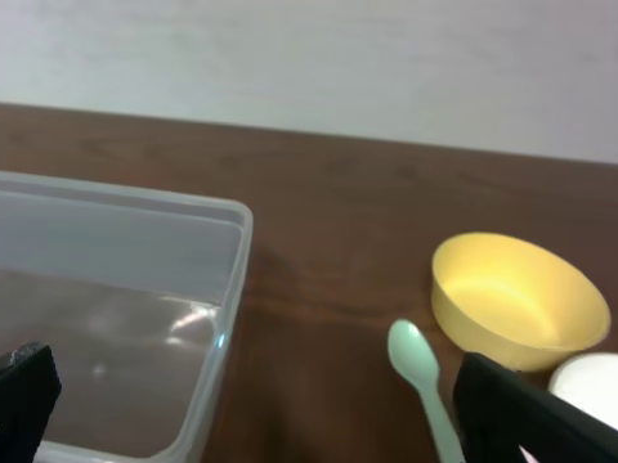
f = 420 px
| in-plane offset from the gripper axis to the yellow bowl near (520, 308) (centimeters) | right: 23.0 / down: 13.7 |
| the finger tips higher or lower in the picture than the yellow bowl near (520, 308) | lower |
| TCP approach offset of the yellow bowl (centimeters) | 22.5 |
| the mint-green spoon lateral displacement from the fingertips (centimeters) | right: 11.9 |
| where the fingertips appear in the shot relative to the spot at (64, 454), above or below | above |
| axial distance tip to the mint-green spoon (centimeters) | 16.3 |
